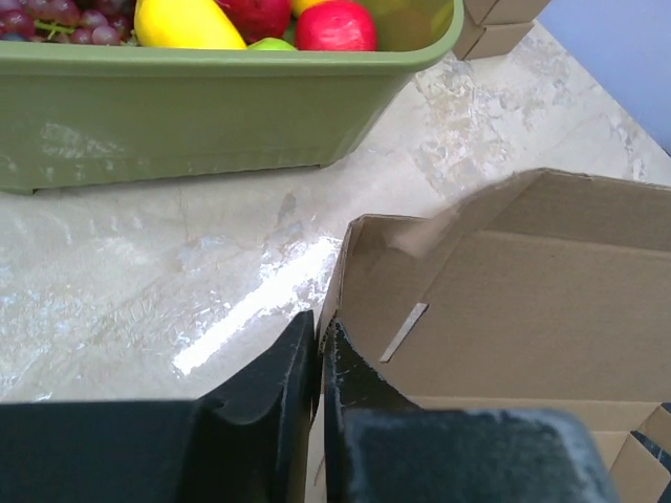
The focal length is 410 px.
- the surface at (256, 370) depth: 0.093 meters
- which nearer the surface at (594, 143) vs the surface at (306, 246): the surface at (306, 246)
- the surface at (56, 23) camera depth: 0.300 meters
- the surface at (452, 59) farther than the surface at (304, 275) by: 0.167 meters
